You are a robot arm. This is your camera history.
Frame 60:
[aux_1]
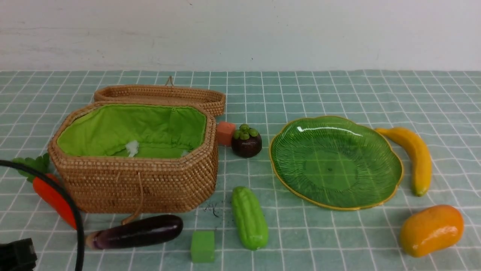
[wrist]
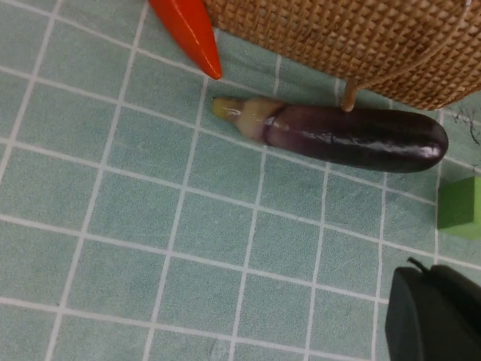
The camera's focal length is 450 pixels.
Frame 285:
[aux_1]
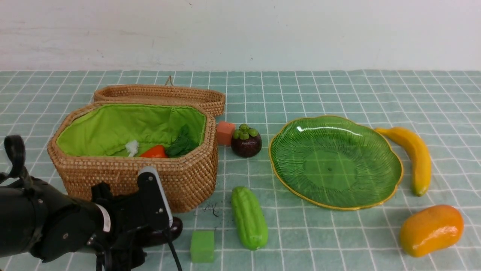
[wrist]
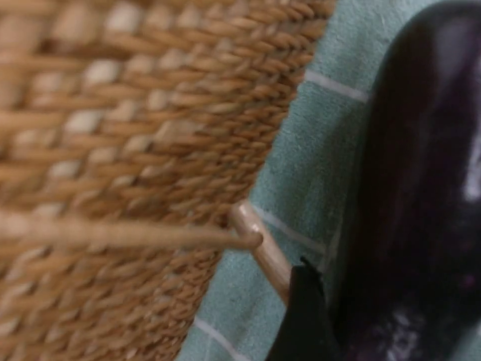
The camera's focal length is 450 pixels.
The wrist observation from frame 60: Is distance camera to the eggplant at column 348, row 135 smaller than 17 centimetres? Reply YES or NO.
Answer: NO
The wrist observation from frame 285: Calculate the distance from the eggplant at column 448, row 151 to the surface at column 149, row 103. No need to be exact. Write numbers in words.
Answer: Six centimetres
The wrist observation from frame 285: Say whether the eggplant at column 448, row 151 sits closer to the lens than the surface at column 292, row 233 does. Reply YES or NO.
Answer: YES
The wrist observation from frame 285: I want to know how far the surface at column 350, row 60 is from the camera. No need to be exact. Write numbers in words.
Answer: Fourteen centimetres
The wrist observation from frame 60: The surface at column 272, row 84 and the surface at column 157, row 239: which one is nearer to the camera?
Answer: The surface at column 157, row 239
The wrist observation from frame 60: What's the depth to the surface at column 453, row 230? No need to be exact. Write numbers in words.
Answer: Thirty-four centimetres
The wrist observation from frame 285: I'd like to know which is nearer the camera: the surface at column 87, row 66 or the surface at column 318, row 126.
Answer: The surface at column 87, row 66
